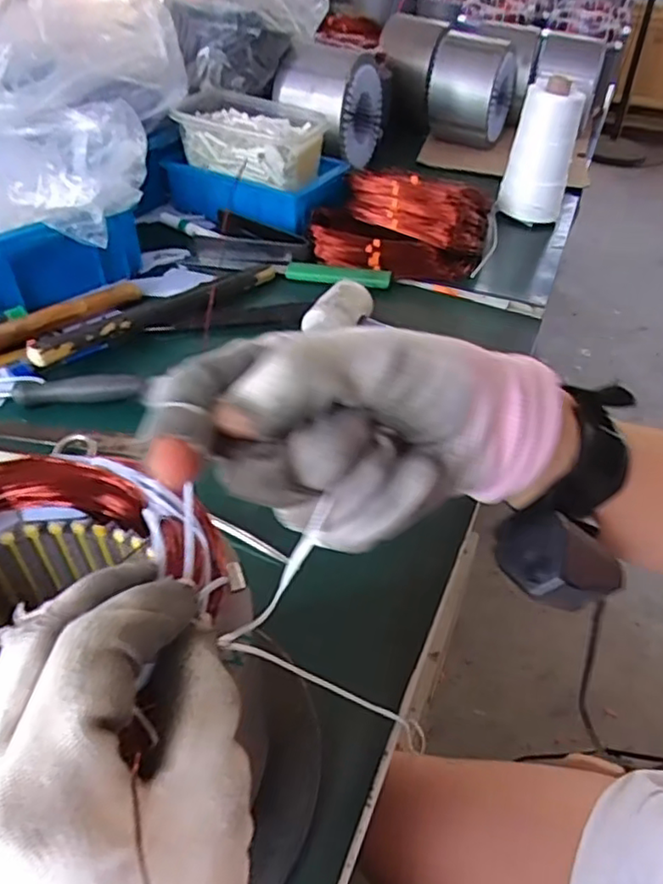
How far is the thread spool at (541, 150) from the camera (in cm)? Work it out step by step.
Edges: (558, 75), (523, 224)
Real size ≈ 21.8 cm
Size in the image = √((558 − 523)² + (224 − 75)²) = 153 px
Focal length ≈ 630 px
Depth = focal length × real size ÷ size in the image = 630 × 21.8 ÷ 153 = 89.8 cm
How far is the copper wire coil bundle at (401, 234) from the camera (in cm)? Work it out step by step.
Edges: (316, 212), (487, 247)
Real size ≈ 21.0 cm
Size in the image = √((487 − 316)² + (247 − 212)²) = 175 px
Depth = focal length × real size ÷ size in the image = 630 × 21.0 ÷ 175 = 75.6 cm
